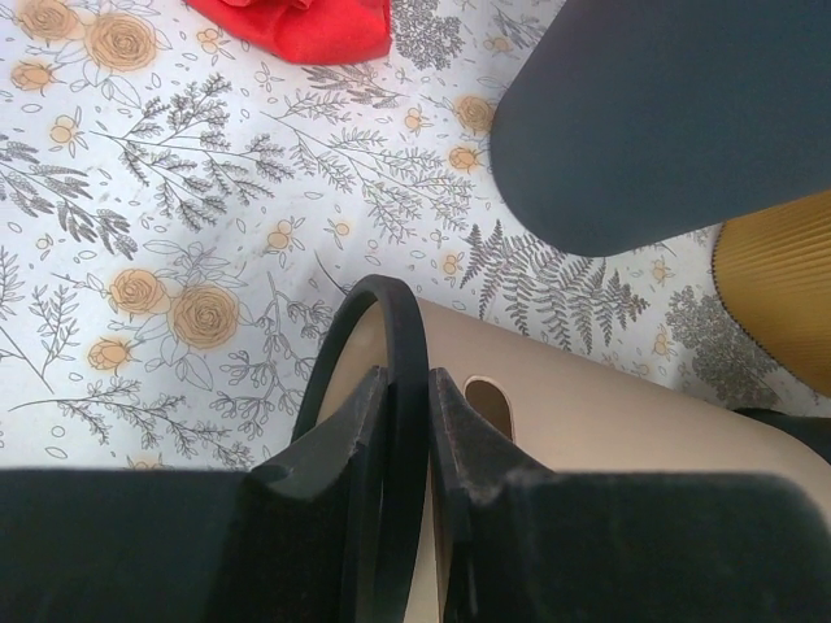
Input: So how far away from us is the yellow ribbed plastic bin at x=771, y=258 in this picture?
(a) 0.37 m (b) 1.08 m (c) 0.63 m
Output: a
Input: Based on this wrist cam shot, is the yellow ribbed plastic bin at x=771, y=258 left of where the TCP is now?
(a) Yes (b) No
Output: b
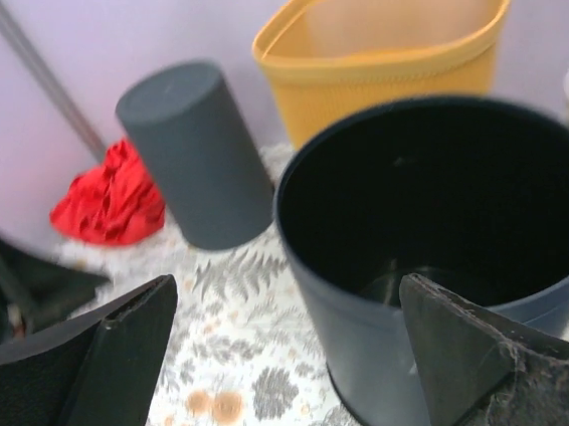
Input: So how far away from us is the wide black container at x=472, y=193 in this picture?
(a) 0.38 m (b) 0.63 m
Output: a
Input: Based on this wrist cam shot, is the wide black container at x=472, y=193 left of where the TCP is now?
(a) Yes (b) No
Output: b
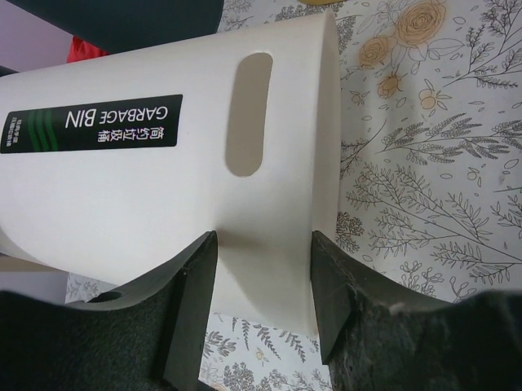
Input: So how far away from us is the white container at x=103, y=215 in this picture?
(a) 0.10 m (b) 0.17 m
Output: b
Input: Based on this wrist cam shot, is the white container at x=103, y=215 left of where the TCP is now?
(a) Yes (b) No
Output: a
